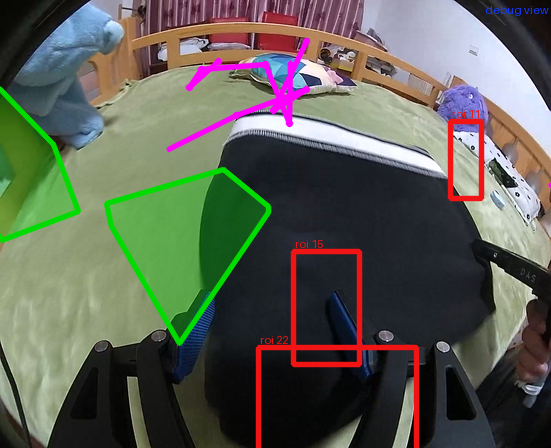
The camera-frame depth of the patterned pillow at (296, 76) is 0.45 metres.
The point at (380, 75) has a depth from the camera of 0.81 metres.
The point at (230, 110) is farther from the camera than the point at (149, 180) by 0.15 metres.
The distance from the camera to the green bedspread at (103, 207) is 0.21 metres.
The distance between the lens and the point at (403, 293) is 0.14 metres.
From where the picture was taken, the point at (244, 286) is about 0.13 metres away.
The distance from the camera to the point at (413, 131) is 0.51 metres.
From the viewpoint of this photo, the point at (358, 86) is 0.74 metres away.
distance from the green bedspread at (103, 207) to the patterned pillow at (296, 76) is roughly 0.55 metres
